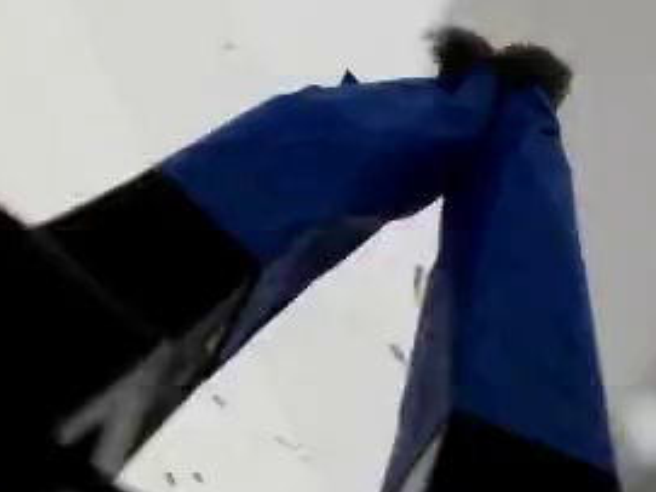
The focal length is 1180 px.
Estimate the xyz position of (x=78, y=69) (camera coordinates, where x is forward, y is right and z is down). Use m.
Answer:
(0.286, -0.058, -0.042)

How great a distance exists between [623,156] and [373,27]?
0.192 feet

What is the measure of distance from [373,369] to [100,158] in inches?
3.26

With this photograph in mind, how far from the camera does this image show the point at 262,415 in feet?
0.950

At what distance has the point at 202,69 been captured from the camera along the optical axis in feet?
0.882

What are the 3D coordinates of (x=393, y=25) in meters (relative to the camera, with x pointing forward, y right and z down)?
(0.243, 0.013, -0.046)

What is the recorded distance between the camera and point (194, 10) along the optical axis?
0.265 metres

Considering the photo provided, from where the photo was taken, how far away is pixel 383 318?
26.6 centimetres

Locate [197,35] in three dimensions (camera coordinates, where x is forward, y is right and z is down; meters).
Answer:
(0.267, -0.029, -0.047)

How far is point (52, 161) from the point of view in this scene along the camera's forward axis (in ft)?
0.977

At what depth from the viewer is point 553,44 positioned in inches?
8.98

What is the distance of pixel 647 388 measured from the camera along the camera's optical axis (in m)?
0.241

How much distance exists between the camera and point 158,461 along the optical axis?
1.010 ft

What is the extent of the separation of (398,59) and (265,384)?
8.8cm

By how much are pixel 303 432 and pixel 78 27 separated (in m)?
0.108

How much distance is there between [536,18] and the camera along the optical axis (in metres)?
0.228

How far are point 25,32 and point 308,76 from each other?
77 millimetres

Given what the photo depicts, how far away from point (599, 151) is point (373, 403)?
0.267ft
